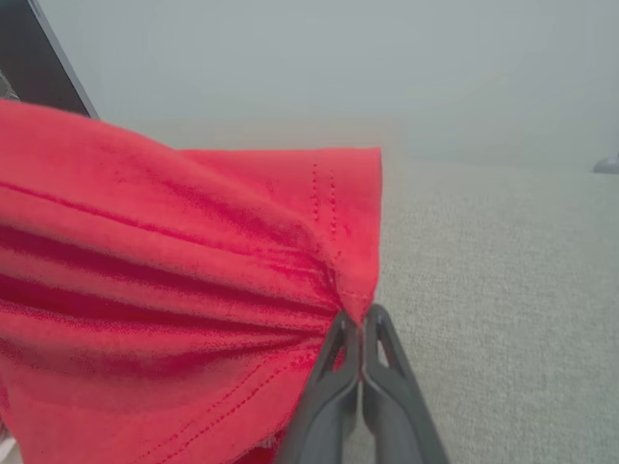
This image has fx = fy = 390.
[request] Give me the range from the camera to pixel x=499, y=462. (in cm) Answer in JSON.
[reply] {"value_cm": 14.1}
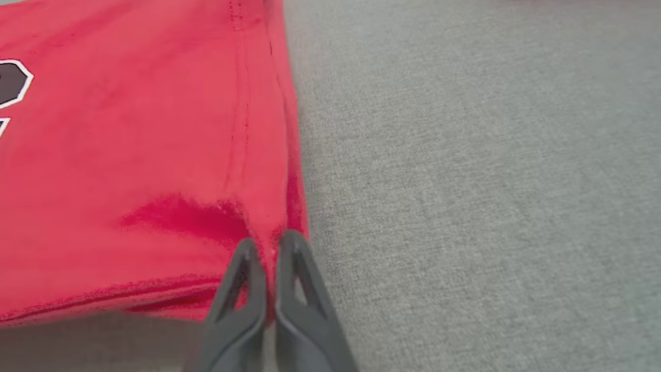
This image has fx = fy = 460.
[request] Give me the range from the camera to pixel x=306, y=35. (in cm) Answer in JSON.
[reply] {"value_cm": 24.2}
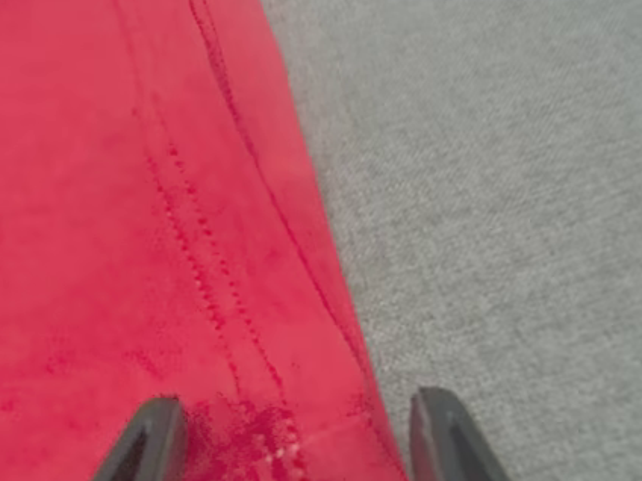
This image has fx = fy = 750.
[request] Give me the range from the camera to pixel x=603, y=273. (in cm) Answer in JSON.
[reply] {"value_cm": 11.6}
